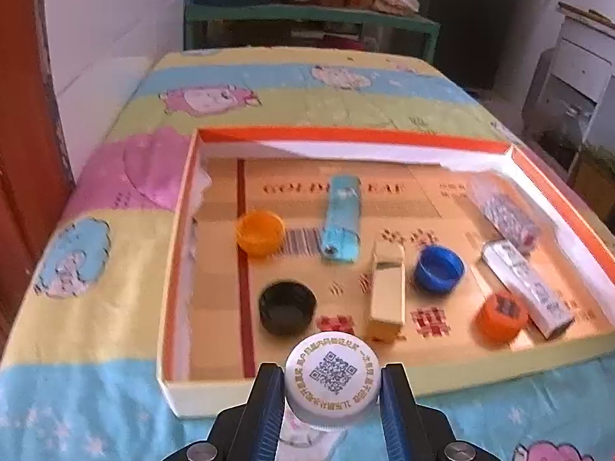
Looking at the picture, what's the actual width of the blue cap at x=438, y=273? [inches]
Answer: 1.2 in
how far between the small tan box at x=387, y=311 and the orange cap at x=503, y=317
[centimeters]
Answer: roughly 7.4 cm
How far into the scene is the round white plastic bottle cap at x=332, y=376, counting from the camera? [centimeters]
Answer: Its depth is about 11.7 cm.
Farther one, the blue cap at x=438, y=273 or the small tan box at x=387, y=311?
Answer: The blue cap is further.
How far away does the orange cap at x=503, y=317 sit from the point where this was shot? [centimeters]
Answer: The orange cap at x=503, y=317 sits about 22.1 cm away.
